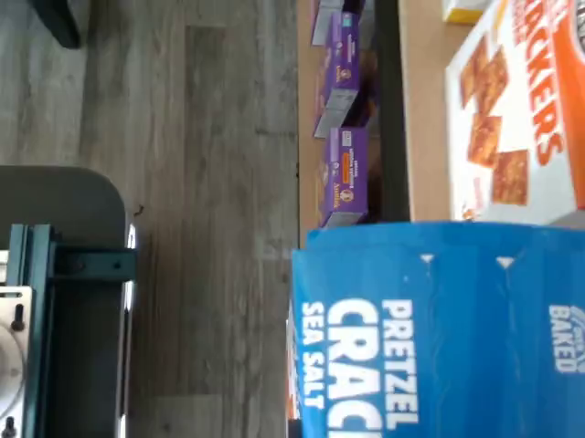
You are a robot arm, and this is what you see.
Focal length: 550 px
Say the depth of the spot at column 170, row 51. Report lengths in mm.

1151 millimeters, roughly.

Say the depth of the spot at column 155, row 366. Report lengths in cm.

98.9 centimeters, roughly.

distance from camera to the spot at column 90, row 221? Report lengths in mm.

Estimated at 710 millimeters.

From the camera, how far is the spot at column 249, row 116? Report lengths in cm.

113.2 centimeters, roughly.

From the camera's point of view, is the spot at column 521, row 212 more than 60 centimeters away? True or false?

false

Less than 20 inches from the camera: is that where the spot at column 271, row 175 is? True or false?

false

